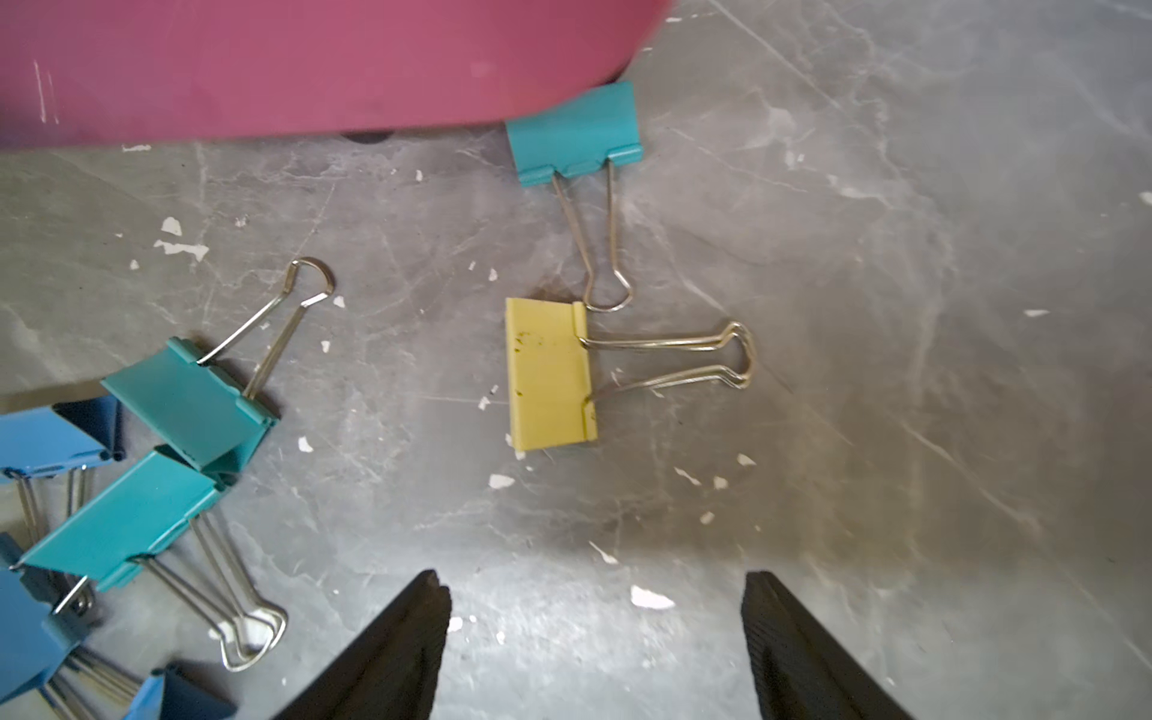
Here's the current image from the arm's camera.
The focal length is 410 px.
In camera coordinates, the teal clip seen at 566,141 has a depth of 159 millimeters.
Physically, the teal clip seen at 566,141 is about 50 millimeters in length.
